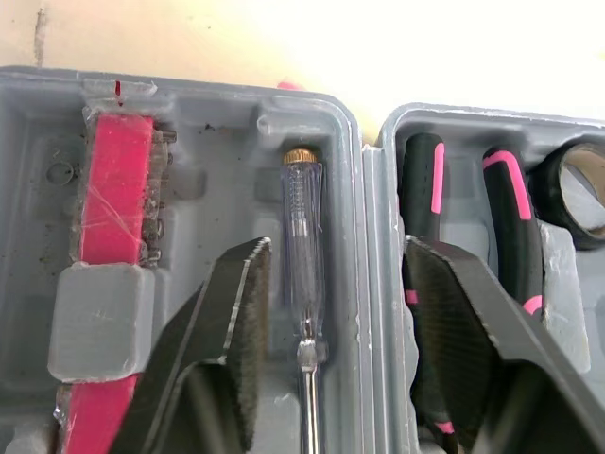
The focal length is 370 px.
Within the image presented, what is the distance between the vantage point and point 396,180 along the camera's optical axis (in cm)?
12.1

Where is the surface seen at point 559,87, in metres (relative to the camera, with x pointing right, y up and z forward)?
(0.110, 0.059, 0.157)

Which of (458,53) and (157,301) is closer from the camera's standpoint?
(157,301)

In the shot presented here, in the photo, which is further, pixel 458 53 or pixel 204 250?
pixel 458 53

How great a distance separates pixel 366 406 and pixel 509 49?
156 mm

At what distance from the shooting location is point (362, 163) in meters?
0.12

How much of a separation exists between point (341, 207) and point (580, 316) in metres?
0.09

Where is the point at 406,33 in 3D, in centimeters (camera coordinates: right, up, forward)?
(4.3, 8.0, 15.2)

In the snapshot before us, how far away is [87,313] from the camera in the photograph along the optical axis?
0.325 ft

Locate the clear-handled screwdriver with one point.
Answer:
[302, 228]

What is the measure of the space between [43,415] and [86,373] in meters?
0.02

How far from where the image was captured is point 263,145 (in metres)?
0.12

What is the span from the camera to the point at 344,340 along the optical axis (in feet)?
0.36

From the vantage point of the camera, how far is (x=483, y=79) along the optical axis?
15.2cm

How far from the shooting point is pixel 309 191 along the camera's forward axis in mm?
119

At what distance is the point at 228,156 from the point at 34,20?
8.4 centimetres

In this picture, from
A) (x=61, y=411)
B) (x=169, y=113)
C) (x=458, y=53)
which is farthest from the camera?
(x=458, y=53)

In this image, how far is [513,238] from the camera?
0.13 metres
